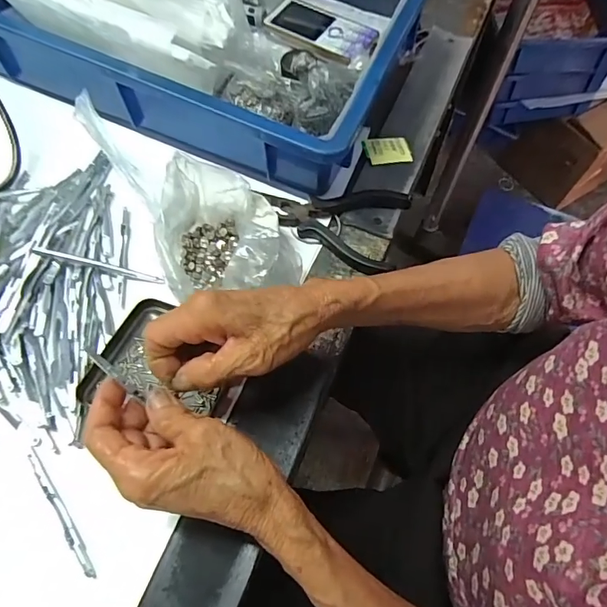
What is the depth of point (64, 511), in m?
0.29
